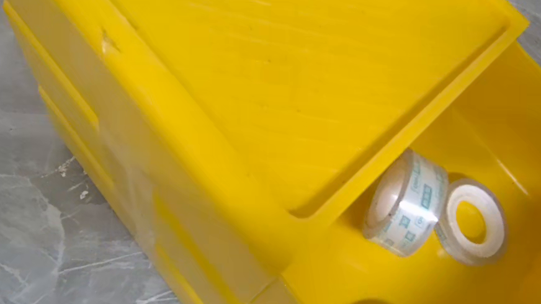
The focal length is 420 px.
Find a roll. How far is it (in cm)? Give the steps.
Location: (410, 190)
Endpoints: (384, 247), (430, 161)
Size in the image = sqrt((430 - 384)^2 + (247 - 161)^2) = 98 px
Physical size: about 4.5 cm
Distance from the camera = focal length * physical size / size in the image = 420 * 4.5 / 98 = 19.3 cm
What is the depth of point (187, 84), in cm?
14.9
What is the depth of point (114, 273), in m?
0.324
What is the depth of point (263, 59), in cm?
16.4
